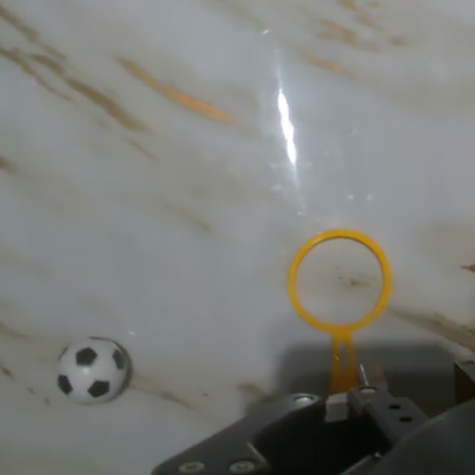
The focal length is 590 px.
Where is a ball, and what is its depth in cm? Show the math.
Pixel: (94, 362)
Endpoints: (93, 338), (93, 403)
Apparent size = 403 - 338 = 65 px
Physical size: about 3.3 cm
Depth = focal length * physical size / apparent size = 590 * 3.3 / 65 = 30.0 cm
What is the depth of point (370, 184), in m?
0.341
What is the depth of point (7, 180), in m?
0.332
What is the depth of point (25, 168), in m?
0.332
